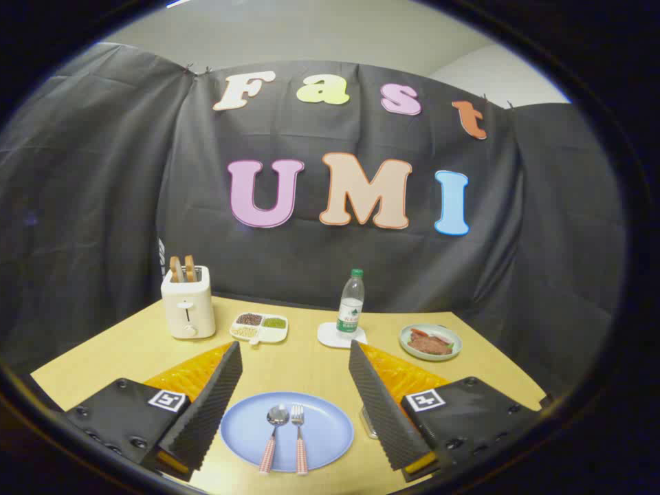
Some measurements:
1. What distance is the white coaster at x=341, y=335 from the camera at, in inches? No need to be exact.
23 in.
2. I want to know how far the toaster at x=188, y=309 is from the camera. (Unit: inches) No need to be exact.
17 in.
3. Tell me how far it is between the toaster at x=188, y=309 and the wooden table at x=298, y=364. (Unit: inches) No need to be exact.
12 in.
4. Between the point at x=177, y=219 and the wooden table at x=298, y=364, which is at greater depth?
The point at x=177, y=219.
5. How much distance separates the camera from the point at x=385, y=143, in inches? No need to be exact.
30 in.
6. What's the camera depth reading for the point at x=278, y=317, in inches? No need to be exact.
25 in.
7. Guess how far the point at x=212, y=243 is from the lens. (Unit: inches) No need to be exact.
32 in.
